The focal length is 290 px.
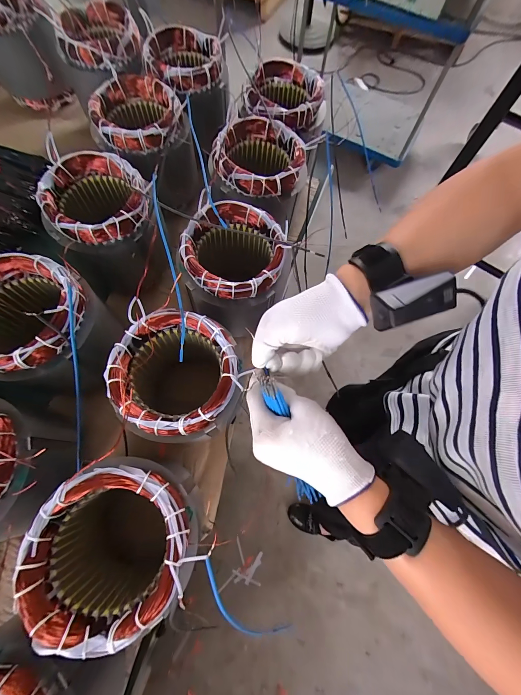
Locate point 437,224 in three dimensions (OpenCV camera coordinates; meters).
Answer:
(0.160, -0.111, 0.258)

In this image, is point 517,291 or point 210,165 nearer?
point 517,291

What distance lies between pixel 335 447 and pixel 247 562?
107.8cm

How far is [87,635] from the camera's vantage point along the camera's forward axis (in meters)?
0.237

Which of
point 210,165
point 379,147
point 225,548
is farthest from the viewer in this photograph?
point 379,147

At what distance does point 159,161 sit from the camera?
0.465 metres

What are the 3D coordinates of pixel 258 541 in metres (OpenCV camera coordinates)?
(-0.006, 0.722, 1.066)

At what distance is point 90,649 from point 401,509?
10.68 inches

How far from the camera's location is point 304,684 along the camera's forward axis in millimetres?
928

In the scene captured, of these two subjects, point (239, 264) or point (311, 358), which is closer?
point (311, 358)

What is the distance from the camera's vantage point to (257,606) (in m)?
1.022

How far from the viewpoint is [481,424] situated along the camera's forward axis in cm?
19.5

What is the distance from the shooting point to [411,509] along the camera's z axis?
218 mm

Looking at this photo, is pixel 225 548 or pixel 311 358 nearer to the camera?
pixel 311 358

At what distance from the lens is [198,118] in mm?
552

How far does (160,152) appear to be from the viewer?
1.502 feet

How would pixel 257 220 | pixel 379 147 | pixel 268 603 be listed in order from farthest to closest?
1. pixel 379 147
2. pixel 268 603
3. pixel 257 220

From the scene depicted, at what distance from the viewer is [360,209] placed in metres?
1.559

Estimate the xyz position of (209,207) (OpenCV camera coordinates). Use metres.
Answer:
(-0.067, -0.184, 0.377)

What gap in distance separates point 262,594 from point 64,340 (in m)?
1.182

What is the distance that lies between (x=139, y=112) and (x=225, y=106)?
6.33 inches

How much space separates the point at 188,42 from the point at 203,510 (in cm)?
80.9

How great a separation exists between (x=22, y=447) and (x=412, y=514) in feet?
1.234
